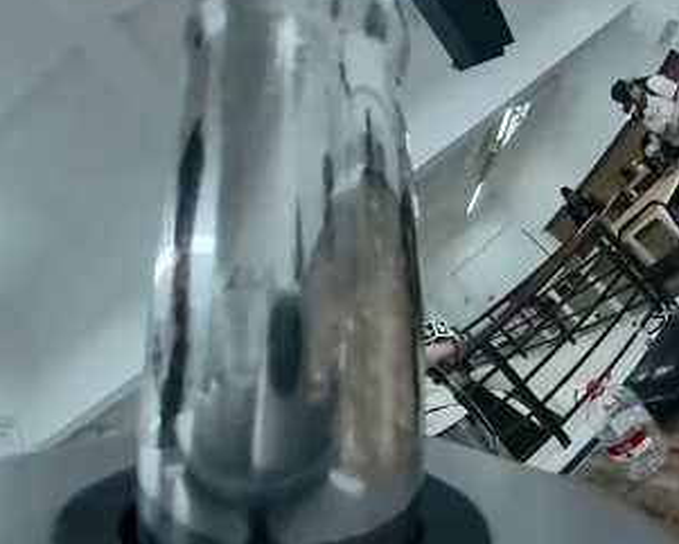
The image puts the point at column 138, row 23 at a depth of six feet.
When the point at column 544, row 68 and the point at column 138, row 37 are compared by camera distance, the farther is the point at column 544, row 68.
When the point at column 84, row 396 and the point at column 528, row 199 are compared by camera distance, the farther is the point at column 528, row 199.
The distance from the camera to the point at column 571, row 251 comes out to seven feet.
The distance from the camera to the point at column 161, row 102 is eight feet.
